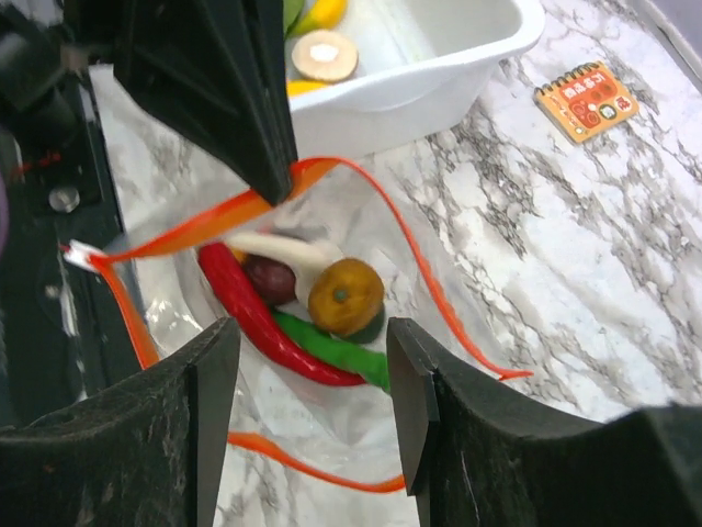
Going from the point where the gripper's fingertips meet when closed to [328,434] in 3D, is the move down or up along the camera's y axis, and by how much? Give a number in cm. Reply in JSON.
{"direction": "down", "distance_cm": 13.3}

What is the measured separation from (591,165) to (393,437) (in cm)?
37.9

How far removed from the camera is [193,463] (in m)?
0.096

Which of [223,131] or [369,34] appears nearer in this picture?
[223,131]

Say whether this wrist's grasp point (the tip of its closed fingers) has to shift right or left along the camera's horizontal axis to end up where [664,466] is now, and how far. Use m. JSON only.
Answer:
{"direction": "right", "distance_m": 0.034}

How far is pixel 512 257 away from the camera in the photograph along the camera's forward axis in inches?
19.65

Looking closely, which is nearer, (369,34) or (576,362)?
(576,362)

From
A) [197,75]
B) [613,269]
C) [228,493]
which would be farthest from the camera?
[613,269]

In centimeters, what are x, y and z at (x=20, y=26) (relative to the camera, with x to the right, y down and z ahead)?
(-28.0, -20.0, 39.0)

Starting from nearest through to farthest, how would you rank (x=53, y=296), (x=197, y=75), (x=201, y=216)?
(x=197, y=75) → (x=201, y=216) → (x=53, y=296)

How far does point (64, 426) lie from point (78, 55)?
6.52 inches

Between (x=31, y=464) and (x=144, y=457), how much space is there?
0.088ft

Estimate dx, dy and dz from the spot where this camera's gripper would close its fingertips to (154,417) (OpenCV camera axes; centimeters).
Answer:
(-2.0, 0.5, -7.4)

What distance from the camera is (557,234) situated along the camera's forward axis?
0.513 metres

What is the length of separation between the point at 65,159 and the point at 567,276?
1.789 feet

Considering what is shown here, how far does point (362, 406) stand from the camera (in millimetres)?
432

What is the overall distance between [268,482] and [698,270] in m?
0.486

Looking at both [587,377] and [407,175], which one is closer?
[587,377]

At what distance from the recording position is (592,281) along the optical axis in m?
0.496

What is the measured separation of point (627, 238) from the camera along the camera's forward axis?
0.517 meters

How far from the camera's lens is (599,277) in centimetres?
49.8

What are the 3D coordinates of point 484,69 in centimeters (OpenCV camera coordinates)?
(12.5, -18.2, 45.0)

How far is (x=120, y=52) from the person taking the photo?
18.2 cm

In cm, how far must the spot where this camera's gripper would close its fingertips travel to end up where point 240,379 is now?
31.1

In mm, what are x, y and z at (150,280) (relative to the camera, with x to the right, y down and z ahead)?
(-198, 17, 462)

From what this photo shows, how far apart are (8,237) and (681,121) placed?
77.1 centimetres

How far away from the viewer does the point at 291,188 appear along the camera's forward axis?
19.1 cm
